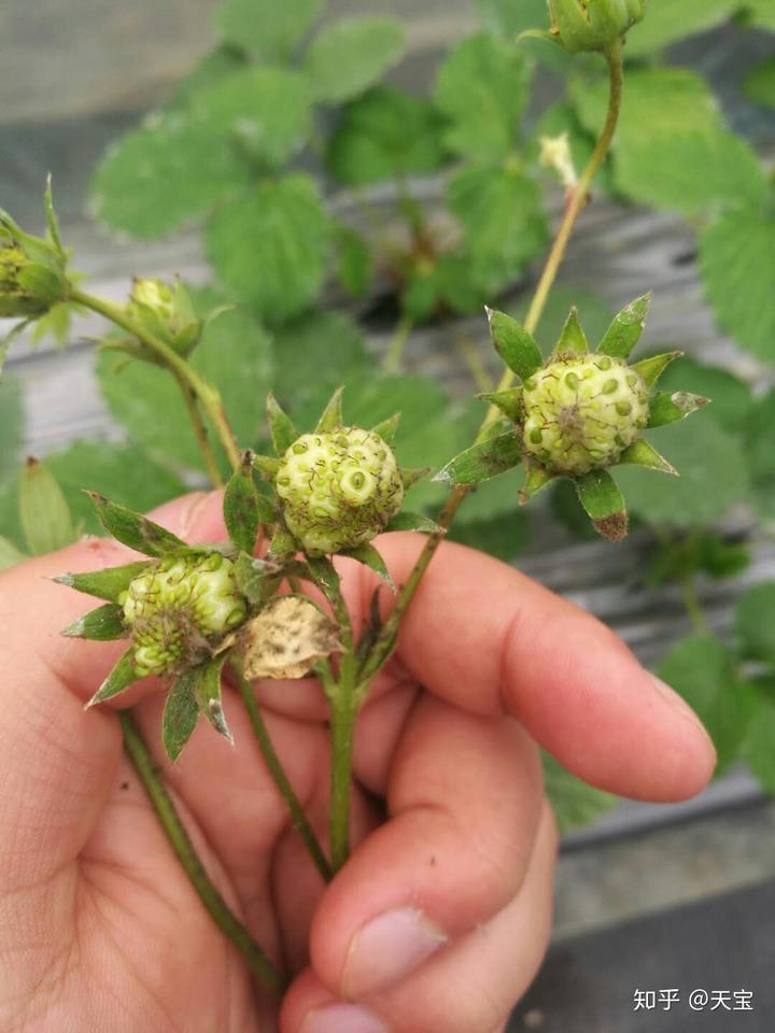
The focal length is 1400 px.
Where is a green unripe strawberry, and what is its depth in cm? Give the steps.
Pixel: (181, 611)
Endpoints: (135, 668), (230, 561)
Apparent span = √((230 - 135)² + (668 - 561)²) = 143 px
Actual span ≈ 1.7 cm
Depth = focal length × actual span / apparent span = 1400 × 1.7 / 143 = 16.6 cm
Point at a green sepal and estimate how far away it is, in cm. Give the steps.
Pixel: (245, 507)
Endpoints: (243, 454), (249, 555)
Apparent span = √((249 - 243)² + (555 - 454)²) = 101 px
Actual span ≈ 1.2 cm
Depth = focal length × actual span / apparent span = 1400 × 1.2 / 101 = 16.6 cm
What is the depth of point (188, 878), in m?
0.20
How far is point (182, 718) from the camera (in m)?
0.17
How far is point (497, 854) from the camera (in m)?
0.21
